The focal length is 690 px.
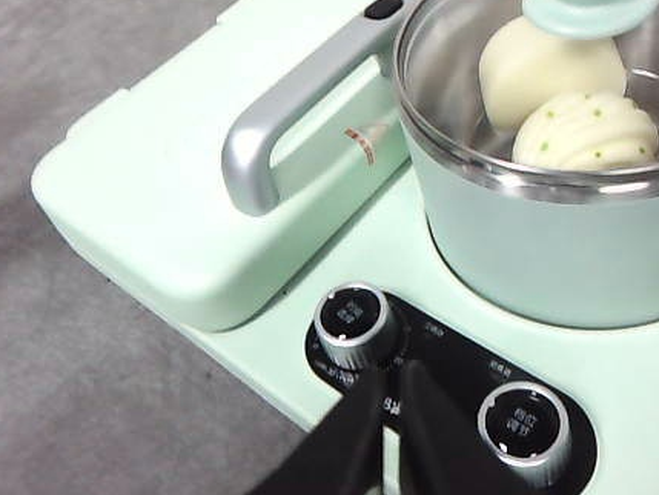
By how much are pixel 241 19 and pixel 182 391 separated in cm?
23.4

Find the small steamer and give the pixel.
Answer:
(607, 163)

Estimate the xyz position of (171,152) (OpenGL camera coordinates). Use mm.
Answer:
(-83, 50, -375)

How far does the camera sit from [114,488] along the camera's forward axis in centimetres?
36.1

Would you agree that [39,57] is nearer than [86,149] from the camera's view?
No

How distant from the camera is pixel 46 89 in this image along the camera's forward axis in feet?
2.03

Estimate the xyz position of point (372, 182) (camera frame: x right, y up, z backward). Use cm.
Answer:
(2.2, 3.4, -35.3)

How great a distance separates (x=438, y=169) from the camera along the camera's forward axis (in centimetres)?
26.1

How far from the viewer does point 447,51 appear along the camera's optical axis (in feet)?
1.02

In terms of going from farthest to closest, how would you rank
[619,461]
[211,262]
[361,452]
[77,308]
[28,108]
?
[28,108]
[77,308]
[211,262]
[619,461]
[361,452]

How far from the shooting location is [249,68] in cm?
40.8

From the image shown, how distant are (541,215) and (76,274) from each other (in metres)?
0.33

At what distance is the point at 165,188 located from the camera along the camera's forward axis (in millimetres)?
357

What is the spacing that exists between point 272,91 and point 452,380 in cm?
15.3

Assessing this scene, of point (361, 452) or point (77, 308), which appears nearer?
point (361, 452)

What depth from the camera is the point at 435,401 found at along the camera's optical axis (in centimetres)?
10.5

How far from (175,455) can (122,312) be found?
108 millimetres

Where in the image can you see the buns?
(572, 103)

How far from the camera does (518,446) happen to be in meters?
0.24
